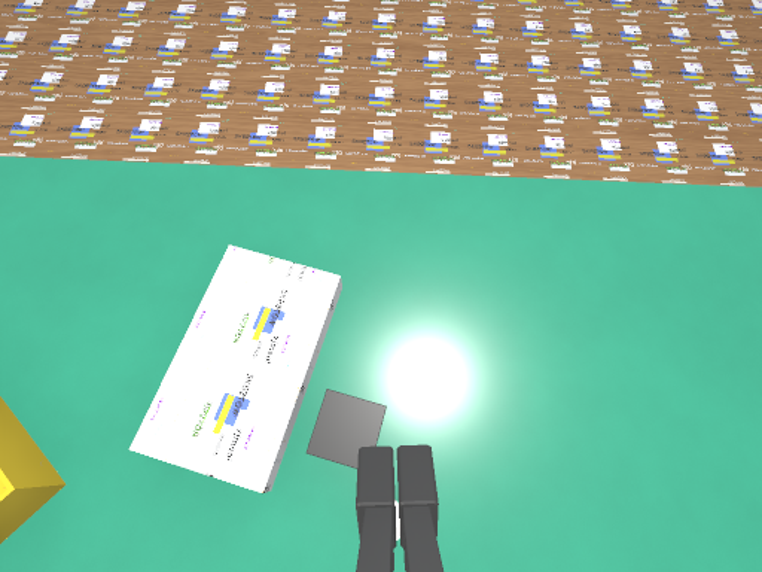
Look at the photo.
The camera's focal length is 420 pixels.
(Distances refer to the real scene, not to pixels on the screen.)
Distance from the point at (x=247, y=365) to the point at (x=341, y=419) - 66 mm
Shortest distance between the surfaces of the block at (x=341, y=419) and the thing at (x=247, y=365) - 16 mm
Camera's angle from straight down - 23 deg
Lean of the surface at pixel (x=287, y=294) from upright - 90 deg
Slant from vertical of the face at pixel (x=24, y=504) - 0 deg
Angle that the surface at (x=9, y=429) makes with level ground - 90 deg
